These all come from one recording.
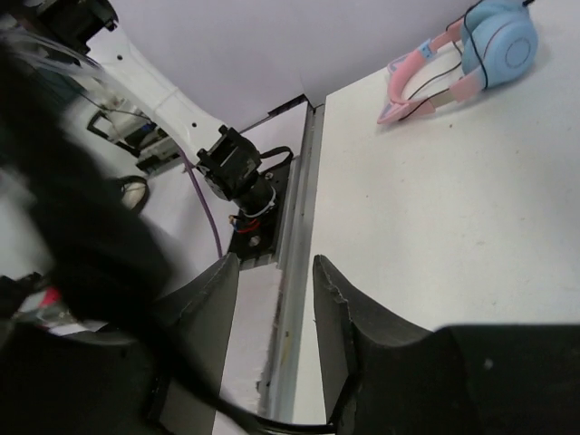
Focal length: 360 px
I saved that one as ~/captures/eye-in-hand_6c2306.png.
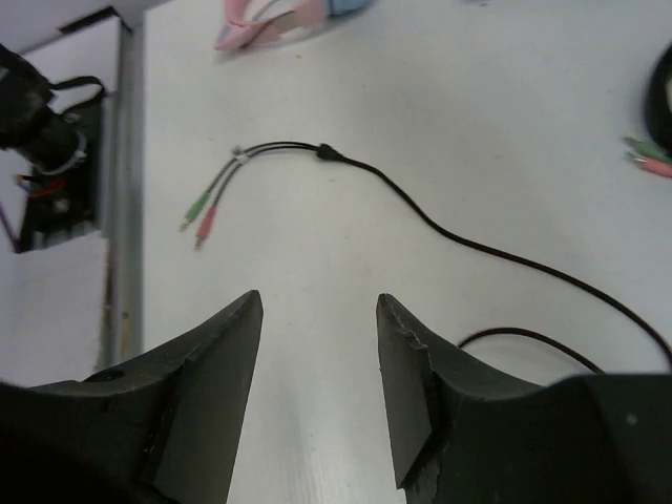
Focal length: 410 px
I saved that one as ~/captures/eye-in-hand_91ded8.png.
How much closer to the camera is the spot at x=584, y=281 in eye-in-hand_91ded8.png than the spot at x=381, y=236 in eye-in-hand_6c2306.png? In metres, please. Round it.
0.13 m.
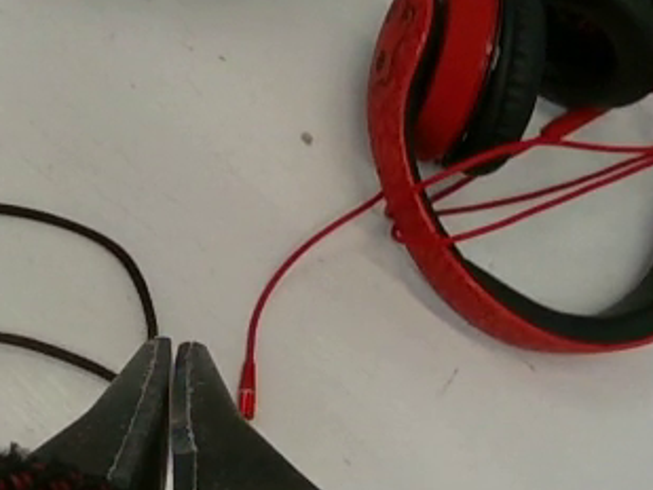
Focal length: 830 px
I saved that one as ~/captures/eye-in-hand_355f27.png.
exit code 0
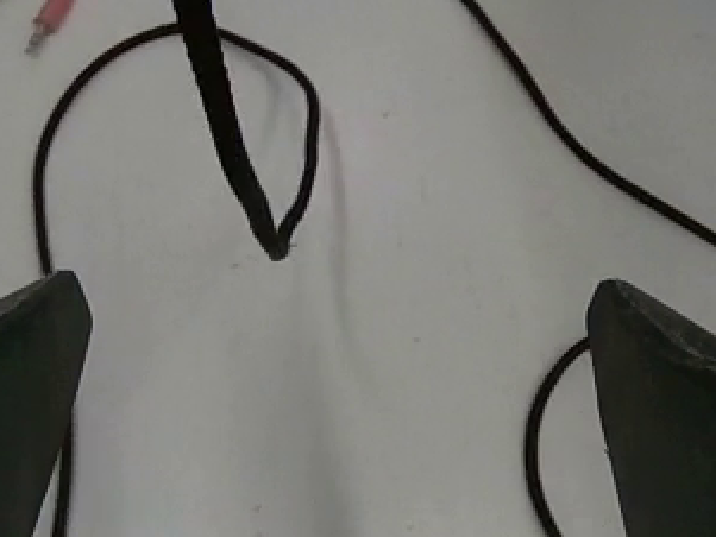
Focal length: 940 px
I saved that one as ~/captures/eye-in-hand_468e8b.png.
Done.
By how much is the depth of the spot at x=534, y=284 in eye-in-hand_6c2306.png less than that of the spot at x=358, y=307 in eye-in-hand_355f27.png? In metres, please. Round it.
0.07 m.
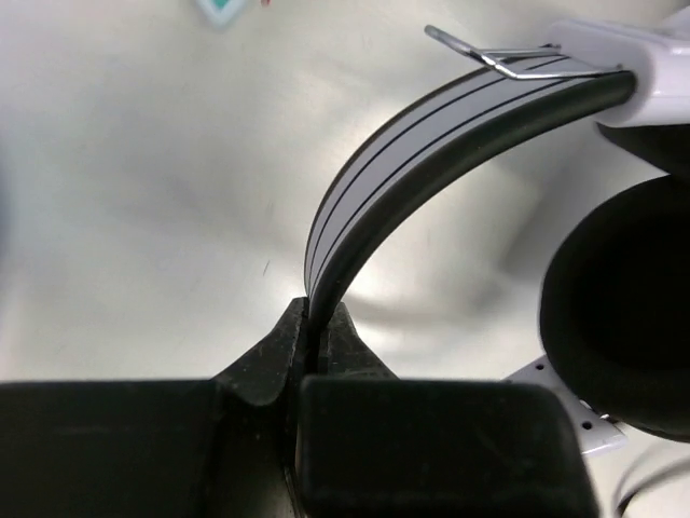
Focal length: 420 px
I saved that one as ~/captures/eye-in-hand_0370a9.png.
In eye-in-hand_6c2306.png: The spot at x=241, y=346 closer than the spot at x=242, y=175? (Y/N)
Y.
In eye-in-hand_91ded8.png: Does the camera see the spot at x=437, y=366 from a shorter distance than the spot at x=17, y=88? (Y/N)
Y.
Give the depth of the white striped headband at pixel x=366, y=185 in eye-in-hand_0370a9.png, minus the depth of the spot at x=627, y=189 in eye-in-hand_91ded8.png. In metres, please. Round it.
-0.21 m.
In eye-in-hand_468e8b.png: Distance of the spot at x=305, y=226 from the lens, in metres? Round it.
Approximately 0.36 m.
